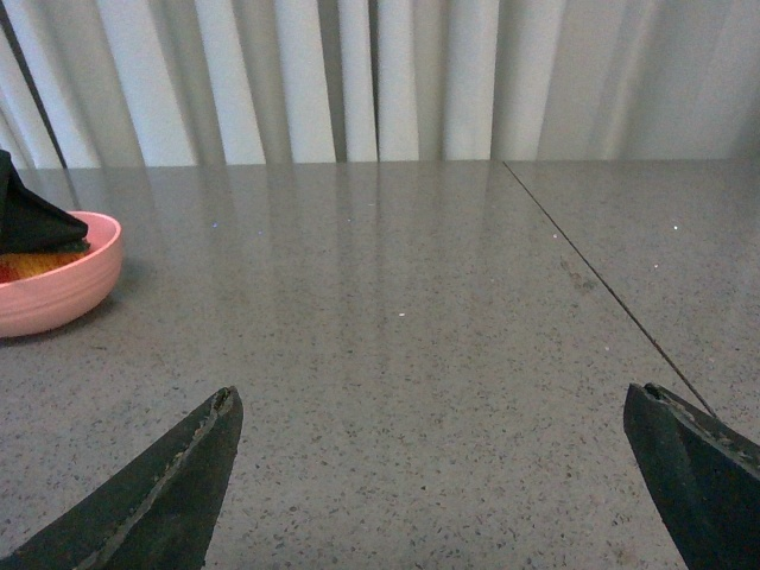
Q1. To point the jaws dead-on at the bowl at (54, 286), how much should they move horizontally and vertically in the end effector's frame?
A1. Left 21.2 cm, down 7.4 cm

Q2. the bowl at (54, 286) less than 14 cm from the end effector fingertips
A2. Nope

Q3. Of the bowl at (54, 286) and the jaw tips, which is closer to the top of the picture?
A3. The bowl at (54, 286)

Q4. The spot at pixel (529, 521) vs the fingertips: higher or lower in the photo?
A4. Lower

